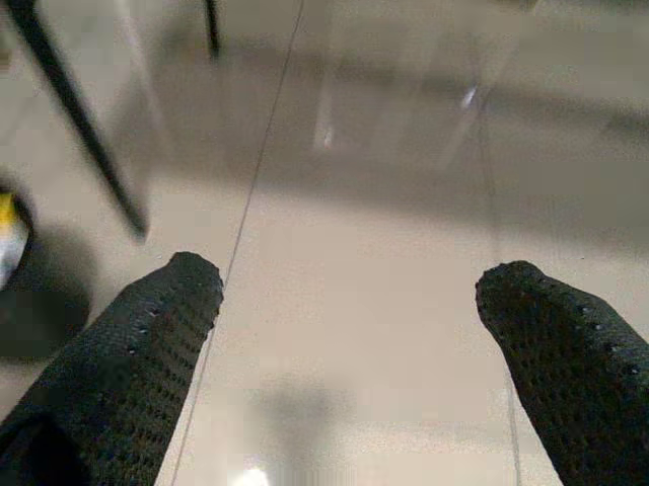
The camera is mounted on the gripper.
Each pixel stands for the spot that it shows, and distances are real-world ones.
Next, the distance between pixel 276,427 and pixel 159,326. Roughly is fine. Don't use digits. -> sixty-three centimetres
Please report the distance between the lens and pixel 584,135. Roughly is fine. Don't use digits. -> ninety-seven centimetres
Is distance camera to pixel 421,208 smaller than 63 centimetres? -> no
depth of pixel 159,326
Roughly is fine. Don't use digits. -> seven centimetres
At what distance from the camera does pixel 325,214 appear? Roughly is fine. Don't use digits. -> eighty-two centimetres
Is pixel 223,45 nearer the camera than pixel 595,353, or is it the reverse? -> pixel 595,353
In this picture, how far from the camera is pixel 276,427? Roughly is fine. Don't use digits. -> sixty-four centimetres
